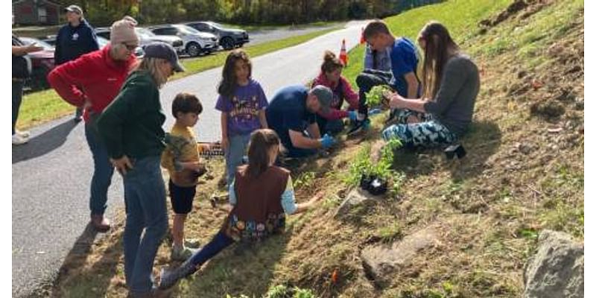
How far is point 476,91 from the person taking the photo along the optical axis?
543 cm

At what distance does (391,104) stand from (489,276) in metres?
2.54

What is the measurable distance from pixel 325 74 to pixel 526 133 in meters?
3.08

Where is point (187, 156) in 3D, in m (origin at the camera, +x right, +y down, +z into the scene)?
(-0.93, 0.07, 5.19)

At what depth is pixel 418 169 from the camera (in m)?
5.15

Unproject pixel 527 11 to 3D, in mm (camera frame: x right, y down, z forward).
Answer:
(3589, -2146, 9609)

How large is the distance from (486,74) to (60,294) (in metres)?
5.08

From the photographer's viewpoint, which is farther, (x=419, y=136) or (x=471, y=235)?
(x=419, y=136)

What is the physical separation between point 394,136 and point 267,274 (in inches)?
70.0

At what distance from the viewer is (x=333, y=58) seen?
292 inches

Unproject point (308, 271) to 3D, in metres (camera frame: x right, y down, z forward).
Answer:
(0.07, 0.88, 4.40)

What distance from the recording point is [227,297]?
4129 millimetres

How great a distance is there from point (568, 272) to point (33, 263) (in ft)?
14.4

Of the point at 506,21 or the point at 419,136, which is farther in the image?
the point at 506,21

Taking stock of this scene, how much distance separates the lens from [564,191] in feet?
13.2

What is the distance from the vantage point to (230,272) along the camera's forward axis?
4812 millimetres

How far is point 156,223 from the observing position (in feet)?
15.2

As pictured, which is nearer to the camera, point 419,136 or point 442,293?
point 442,293

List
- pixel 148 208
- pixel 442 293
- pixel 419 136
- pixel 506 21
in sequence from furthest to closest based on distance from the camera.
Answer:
pixel 506 21 → pixel 419 136 → pixel 148 208 → pixel 442 293

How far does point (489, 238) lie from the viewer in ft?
12.6

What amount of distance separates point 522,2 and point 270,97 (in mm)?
5256

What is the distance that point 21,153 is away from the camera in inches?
354

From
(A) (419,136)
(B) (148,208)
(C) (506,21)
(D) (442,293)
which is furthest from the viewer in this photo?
(C) (506,21)
